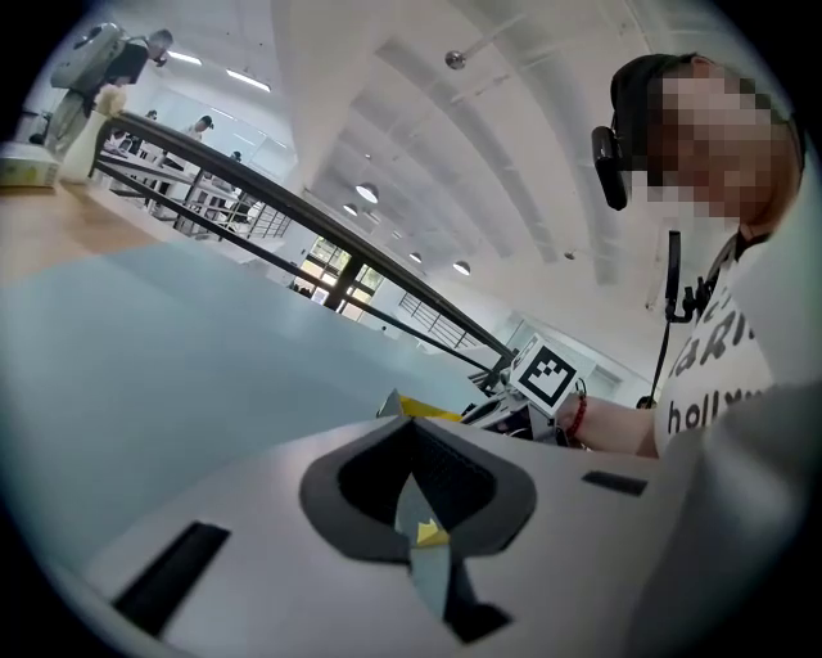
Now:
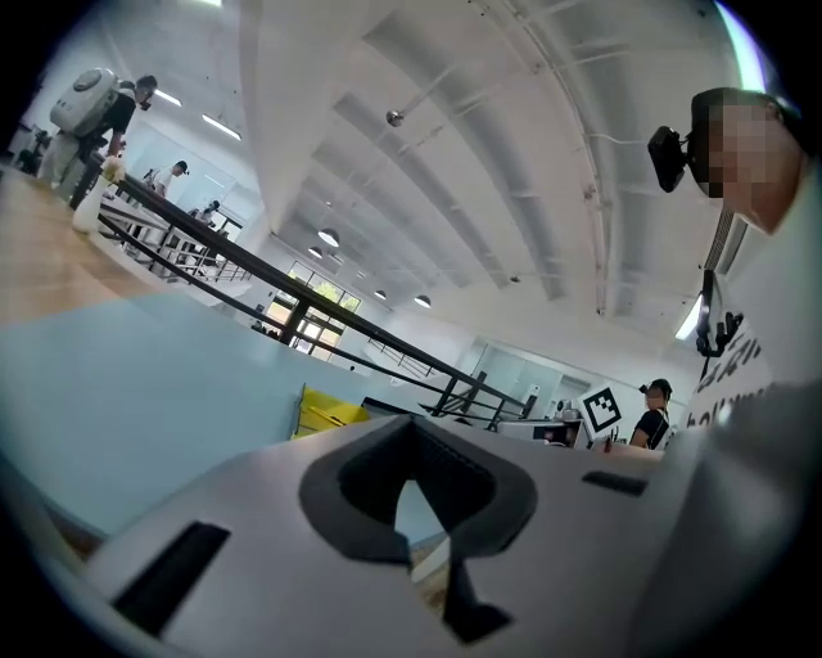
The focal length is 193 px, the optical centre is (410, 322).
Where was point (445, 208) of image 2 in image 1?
[498, 168]
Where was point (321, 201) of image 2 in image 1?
[359, 154]
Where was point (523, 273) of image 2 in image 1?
[578, 250]
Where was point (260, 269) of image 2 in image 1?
[303, 213]
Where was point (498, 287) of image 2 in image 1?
[545, 261]
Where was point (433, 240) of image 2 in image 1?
[480, 203]
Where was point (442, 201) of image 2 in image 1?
[496, 159]
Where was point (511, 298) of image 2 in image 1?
[557, 275]
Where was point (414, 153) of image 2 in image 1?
[468, 104]
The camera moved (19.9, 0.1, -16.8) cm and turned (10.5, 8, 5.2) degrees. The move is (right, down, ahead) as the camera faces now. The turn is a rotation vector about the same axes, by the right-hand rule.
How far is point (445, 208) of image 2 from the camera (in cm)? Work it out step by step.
Same point in image 1: (498, 168)
Lens distortion: too large to triangulate
Depth by eye ≈ 343.1 cm
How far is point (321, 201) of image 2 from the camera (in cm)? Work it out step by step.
Same point in image 1: (359, 154)
Lens distortion: too large to triangulate
Depth by eye ≈ 434.8 cm
